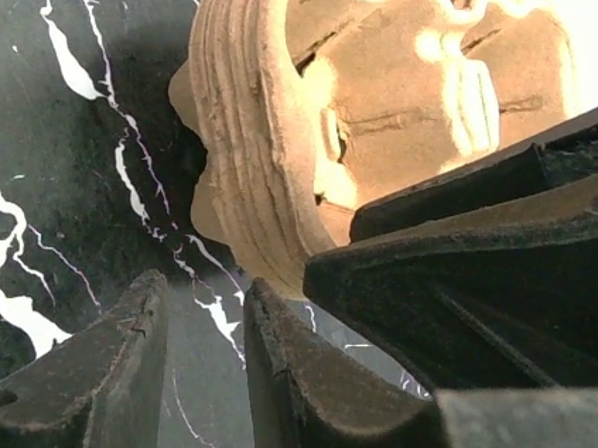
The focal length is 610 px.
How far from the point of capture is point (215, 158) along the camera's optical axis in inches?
6.47

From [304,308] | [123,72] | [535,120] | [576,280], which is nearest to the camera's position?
[576,280]

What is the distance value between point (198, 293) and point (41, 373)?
13.1 centimetres

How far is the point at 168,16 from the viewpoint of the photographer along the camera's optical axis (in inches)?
8.37

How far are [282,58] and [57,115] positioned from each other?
7.3 centimetres

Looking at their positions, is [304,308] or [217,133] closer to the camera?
[217,133]

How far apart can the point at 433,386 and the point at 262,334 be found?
4.9 centimetres

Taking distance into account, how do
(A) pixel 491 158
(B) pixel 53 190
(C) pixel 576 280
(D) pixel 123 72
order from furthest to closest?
(D) pixel 123 72 > (B) pixel 53 190 > (A) pixel 491 158 > (C) pixel 576 280

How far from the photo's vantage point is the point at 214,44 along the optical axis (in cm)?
15.9

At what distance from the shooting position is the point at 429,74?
0.220m

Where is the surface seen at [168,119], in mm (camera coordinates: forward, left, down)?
(209, 46, -36)

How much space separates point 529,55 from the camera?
11.65 inches

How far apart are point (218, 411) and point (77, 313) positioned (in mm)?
67

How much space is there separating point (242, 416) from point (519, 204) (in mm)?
146

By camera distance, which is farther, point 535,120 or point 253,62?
point 535,120

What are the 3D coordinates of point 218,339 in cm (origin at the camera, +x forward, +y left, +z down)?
(21.8, 2.9, 4.2)

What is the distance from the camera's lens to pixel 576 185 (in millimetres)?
105

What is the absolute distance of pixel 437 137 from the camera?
0.724 feet

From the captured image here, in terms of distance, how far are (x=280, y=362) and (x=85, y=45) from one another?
0.138 meters

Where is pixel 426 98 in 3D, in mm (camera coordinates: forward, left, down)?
(219, -43, -44)

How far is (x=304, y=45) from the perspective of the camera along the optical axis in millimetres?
200

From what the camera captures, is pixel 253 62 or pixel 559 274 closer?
pixel 559 274

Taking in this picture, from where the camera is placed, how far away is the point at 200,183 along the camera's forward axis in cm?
20.9
